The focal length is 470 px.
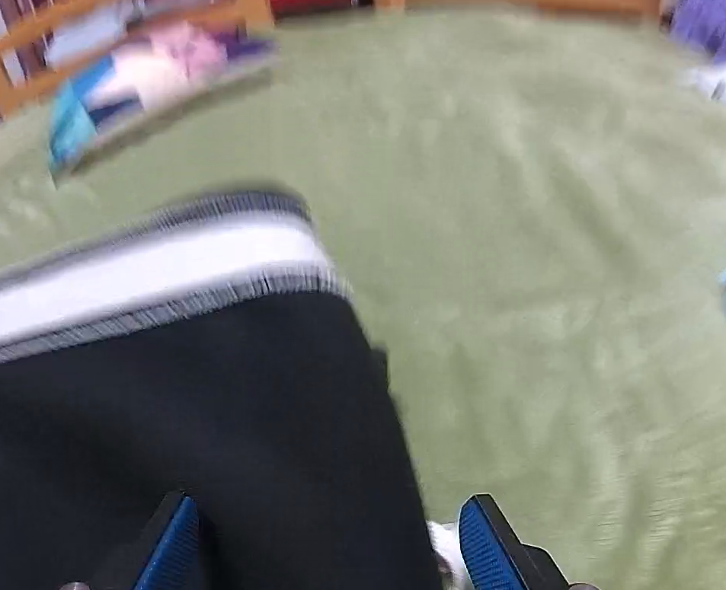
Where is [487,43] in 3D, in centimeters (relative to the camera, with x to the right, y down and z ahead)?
(21.6, -44.2, 71.2)

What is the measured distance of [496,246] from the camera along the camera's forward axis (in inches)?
12.00

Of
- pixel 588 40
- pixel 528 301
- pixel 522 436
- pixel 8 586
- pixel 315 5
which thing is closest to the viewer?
pixel 8 586

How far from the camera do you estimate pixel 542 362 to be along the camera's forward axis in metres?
0.231

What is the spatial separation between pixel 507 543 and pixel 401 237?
250 mm

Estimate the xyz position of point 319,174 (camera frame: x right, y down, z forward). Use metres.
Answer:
(-0.036, -0.106, 0.402)

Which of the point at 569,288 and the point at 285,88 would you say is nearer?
the point at 569,288

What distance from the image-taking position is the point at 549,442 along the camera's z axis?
0.647 ft

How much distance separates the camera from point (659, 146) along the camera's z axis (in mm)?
418

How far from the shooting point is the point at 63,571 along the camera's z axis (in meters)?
0.116

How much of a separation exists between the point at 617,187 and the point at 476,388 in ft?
0.816

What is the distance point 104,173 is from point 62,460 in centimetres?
45.7

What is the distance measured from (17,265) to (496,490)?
0.470 metres

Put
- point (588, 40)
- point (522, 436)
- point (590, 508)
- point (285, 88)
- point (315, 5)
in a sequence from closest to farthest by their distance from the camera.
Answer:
point (590, 508), point (522, 436), point (285, 88), point (588, 40), point (315, 5)

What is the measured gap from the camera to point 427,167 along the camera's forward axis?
1.286 feet

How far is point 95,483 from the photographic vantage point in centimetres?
13.9

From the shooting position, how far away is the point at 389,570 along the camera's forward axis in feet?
0.383

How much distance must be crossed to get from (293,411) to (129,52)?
0.680 metres

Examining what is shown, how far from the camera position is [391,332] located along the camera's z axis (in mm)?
257

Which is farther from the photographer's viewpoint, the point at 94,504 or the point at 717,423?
the point at 717,423

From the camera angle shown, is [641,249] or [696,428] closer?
[696,428]

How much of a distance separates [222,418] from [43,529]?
0.273ft

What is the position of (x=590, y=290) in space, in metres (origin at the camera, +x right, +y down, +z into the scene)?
(0.140, -0.008, 0.266)
